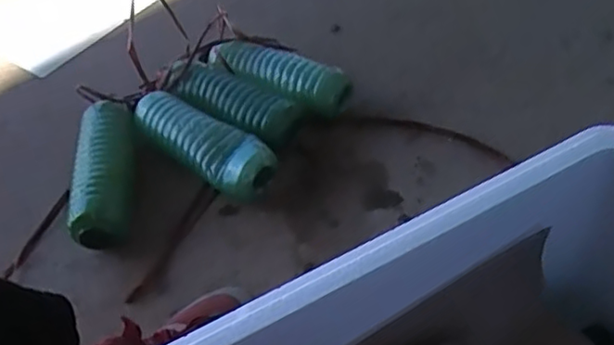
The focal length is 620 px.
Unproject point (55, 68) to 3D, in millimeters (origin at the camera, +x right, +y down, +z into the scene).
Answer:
(-422, -175, 1047)

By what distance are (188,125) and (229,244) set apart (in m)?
0.166

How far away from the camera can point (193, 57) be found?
89.9 centimetres

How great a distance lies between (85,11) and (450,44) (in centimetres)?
108.5

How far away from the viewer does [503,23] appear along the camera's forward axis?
3.439ft

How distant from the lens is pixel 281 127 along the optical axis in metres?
0.828

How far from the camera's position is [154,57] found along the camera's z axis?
1054 millimetres

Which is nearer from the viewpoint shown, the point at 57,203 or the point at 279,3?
the point at 57,203

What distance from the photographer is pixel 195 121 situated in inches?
31.84

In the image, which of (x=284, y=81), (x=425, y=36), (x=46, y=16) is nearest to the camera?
(x=284, y=81)

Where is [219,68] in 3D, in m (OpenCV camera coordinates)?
(-0.126, -0.150, 0.895)

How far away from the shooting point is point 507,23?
1049 mm

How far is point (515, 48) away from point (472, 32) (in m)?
0.075

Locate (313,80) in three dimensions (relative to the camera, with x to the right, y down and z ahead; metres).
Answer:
(0.010, -0.126, 0.855)

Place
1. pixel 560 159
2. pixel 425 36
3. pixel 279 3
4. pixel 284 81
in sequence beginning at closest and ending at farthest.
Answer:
pixel 560 159 < pixel 284 81 < pixel 425 36 < pixel 279 3

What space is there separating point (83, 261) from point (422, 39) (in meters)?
0.616

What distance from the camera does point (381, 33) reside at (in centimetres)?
102.3

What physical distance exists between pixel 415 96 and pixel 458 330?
1.826 ft

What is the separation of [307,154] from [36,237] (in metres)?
0.371

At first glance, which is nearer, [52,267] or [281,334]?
[281,334]

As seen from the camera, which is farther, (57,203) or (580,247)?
(57,203)

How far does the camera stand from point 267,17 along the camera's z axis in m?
1.162

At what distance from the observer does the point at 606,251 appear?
422 millimetres
